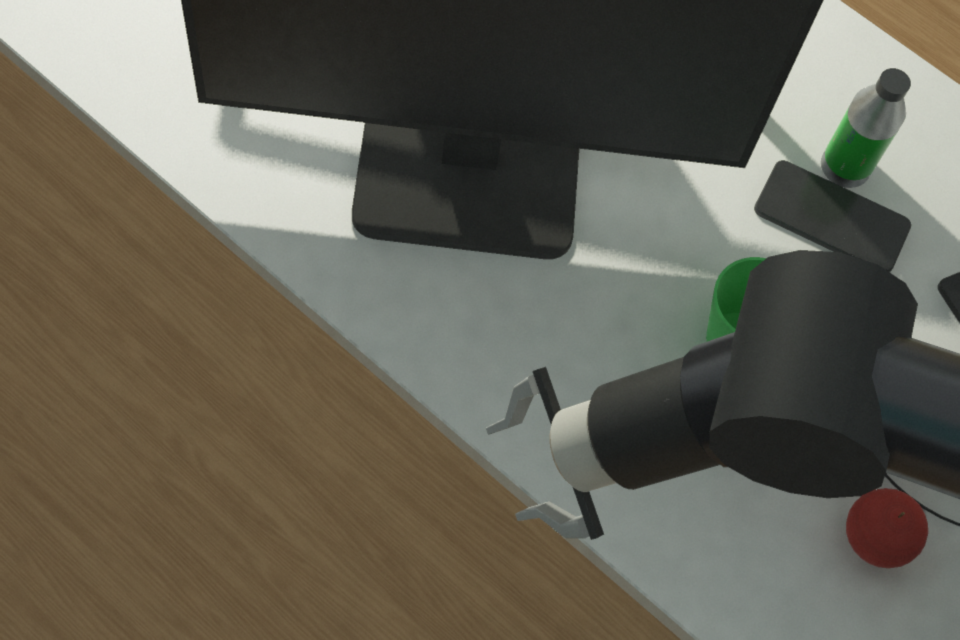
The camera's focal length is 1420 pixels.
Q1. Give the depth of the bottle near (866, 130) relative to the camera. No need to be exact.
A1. 1.4 metres

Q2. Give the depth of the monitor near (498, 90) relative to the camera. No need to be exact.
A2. 1.3 metres

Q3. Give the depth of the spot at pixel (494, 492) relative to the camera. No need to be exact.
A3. 2.1 metres

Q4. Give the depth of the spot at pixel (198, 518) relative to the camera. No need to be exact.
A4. 2.0 metres

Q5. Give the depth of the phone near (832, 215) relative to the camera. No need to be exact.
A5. 1.4 metres

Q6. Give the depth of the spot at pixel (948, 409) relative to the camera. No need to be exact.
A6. 0.8 metres

